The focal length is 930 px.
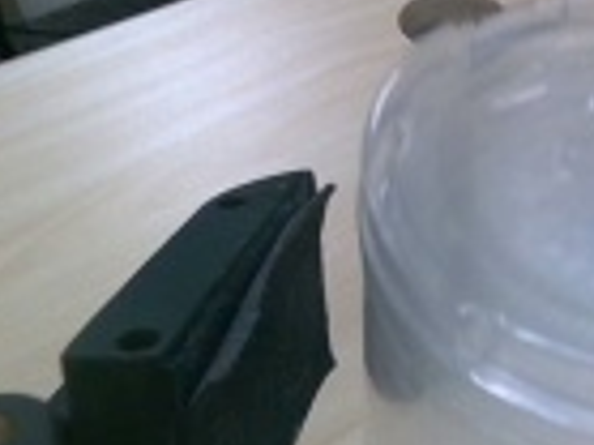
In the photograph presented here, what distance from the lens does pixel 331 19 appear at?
0.414 metres

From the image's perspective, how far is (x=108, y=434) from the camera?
0.238 ft

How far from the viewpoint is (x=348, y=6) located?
1.378 feet

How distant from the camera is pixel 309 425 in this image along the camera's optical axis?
0.900 feet

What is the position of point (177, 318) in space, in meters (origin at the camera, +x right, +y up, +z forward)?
(-0.008, -0.007, 0.075)

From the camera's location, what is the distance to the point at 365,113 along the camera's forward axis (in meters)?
0.367

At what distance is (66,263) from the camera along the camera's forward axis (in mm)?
329

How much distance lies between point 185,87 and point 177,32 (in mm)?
41

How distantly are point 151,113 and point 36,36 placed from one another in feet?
4.032

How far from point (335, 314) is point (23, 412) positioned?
233 mm

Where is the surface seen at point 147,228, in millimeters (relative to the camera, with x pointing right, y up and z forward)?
(-48, -2, 336)

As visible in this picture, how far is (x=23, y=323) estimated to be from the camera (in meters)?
0.314

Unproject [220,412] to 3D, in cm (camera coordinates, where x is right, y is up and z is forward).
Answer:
(-0.5, -1.5, 7.6)

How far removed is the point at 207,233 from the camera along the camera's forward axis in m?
0.090

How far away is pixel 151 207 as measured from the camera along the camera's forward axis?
1.127 feet
